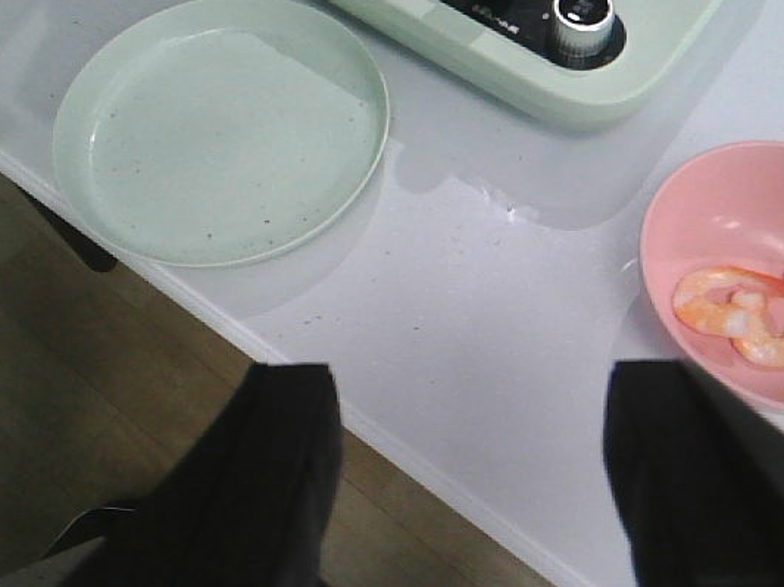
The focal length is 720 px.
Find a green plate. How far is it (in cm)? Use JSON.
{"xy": [219, 133], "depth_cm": 42.4}
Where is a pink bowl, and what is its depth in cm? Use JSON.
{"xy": [765, 206], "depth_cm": 37.9}
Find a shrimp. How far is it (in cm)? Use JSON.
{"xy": [765, 347], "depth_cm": 35.9}
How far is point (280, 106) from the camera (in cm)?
43.3
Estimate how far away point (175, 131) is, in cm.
42.5
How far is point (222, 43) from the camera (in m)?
0.455
